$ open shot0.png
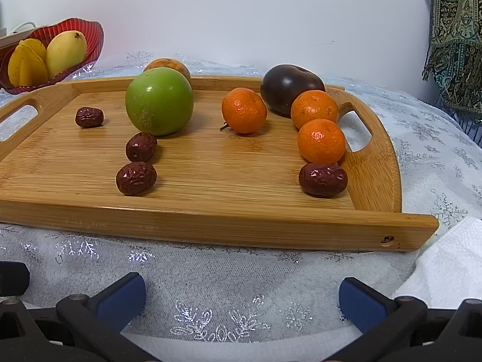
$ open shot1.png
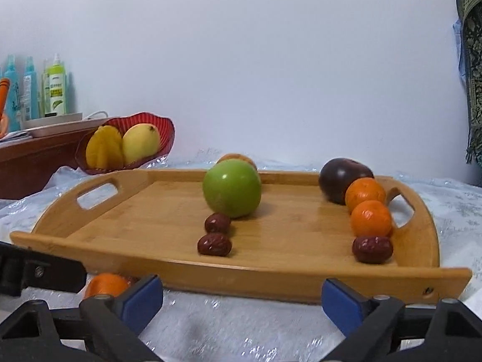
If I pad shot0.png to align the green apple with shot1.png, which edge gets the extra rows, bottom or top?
top
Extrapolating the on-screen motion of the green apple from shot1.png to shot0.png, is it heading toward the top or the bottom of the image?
the top
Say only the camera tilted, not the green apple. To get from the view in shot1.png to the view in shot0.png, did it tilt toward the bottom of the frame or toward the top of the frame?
toward the bottom of the frame
